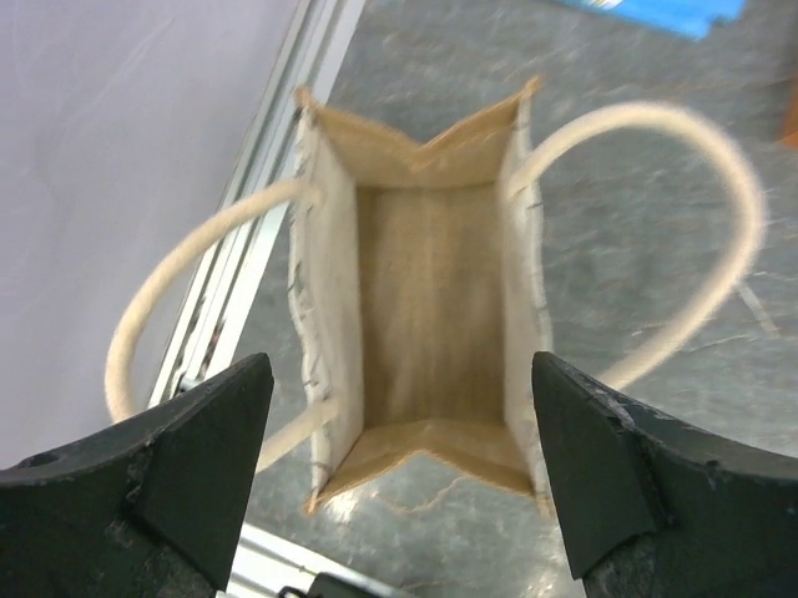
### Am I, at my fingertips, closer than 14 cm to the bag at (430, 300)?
Nope

